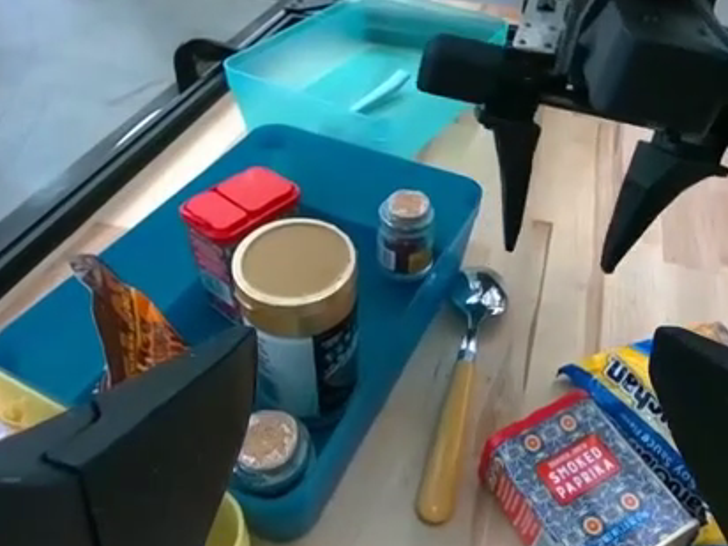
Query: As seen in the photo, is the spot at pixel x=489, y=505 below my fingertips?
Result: yes
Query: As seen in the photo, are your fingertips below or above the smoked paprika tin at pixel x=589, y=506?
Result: above
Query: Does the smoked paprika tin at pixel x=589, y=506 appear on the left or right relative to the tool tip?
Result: right
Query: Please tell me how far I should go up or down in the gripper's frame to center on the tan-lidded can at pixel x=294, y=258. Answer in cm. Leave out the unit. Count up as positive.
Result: -4.3
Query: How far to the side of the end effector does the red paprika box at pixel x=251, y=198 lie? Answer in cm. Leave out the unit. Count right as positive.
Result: -10.7
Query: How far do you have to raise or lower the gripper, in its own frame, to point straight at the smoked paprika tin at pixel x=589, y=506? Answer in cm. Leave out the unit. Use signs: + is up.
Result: -14.4
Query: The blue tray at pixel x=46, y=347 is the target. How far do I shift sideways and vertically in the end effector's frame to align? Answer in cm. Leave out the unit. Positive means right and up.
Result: -21.4, -10.5
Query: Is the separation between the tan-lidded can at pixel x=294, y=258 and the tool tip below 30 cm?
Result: yes
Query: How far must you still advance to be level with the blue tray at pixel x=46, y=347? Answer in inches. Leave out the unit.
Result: 7.2
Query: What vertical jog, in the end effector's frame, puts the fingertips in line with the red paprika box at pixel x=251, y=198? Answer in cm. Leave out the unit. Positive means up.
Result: -3.5
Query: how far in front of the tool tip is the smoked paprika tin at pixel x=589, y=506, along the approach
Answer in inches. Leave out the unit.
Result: 4.3
